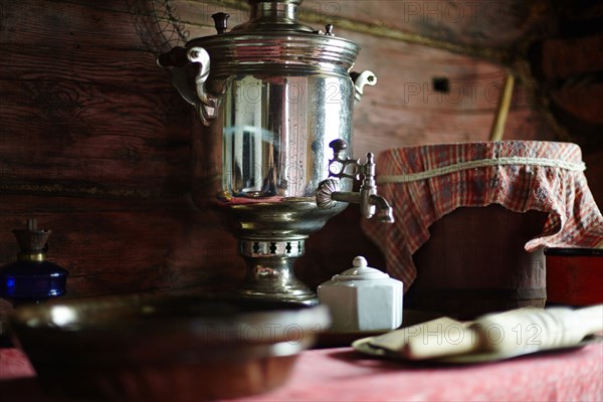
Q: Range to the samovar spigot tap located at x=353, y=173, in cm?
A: Approximately 179.9 centimetres
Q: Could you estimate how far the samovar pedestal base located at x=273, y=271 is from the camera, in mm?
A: Approximately 1756 millimetres
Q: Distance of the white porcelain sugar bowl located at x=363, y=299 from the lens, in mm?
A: Approximately 1557 millimetres
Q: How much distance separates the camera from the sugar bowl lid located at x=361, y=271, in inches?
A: Approximately 62.5 inches
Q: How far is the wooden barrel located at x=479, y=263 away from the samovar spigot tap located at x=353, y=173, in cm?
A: Approximately 22.3 centimetres
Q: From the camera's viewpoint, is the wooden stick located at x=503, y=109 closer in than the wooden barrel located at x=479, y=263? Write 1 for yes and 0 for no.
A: 0
